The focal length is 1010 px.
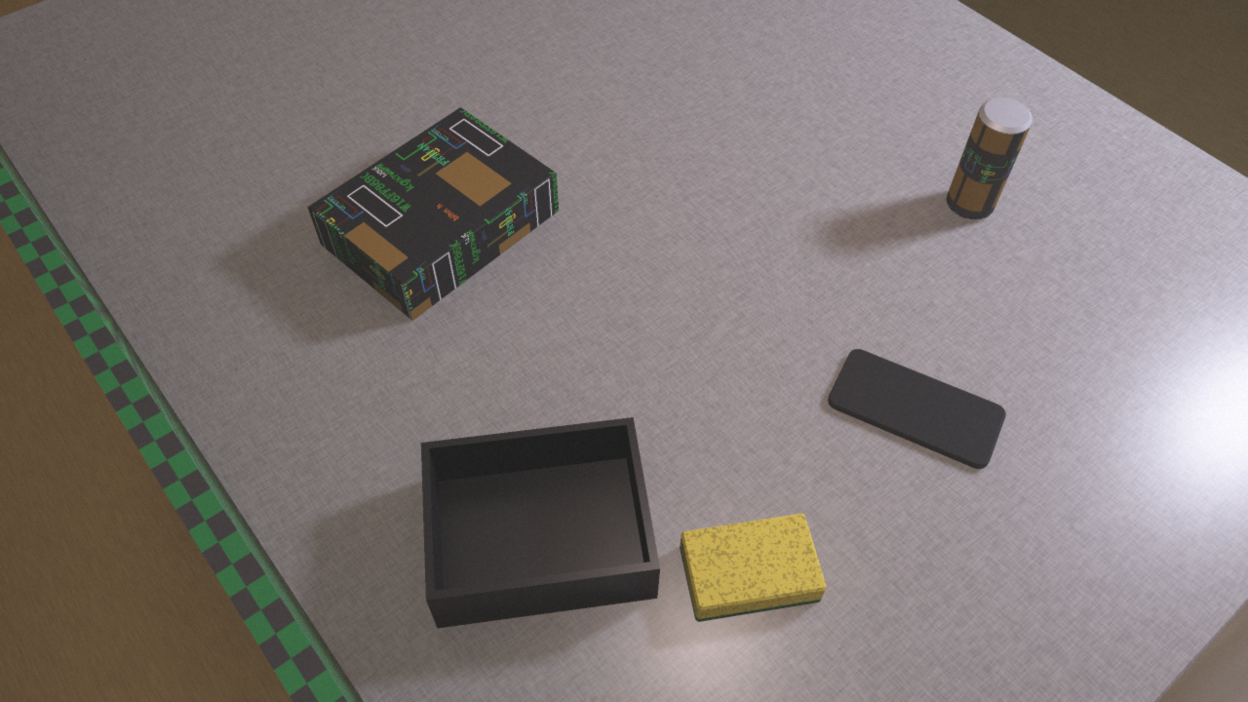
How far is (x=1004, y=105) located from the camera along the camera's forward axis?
3.358 feet

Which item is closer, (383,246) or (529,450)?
(529,450)

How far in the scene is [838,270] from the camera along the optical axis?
1069 mm

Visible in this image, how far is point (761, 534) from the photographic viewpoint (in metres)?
0.859

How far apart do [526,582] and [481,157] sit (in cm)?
48.9

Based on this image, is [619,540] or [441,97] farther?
[441,97]

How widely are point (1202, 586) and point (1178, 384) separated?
0.214 m

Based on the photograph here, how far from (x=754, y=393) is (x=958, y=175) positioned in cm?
34.4

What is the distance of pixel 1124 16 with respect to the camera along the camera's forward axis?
2628 mm

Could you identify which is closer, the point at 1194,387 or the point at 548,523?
the point at 548,523

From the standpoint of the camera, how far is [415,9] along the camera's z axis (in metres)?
1.327

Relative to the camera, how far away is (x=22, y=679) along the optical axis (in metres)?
1.604

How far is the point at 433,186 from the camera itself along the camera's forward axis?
105.5cm

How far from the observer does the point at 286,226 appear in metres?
1.100

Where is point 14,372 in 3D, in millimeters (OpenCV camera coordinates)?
(-1178, 42, 1947)

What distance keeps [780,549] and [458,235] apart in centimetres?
44.3

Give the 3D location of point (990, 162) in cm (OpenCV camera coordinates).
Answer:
(37.8, -19.5, 104.0)
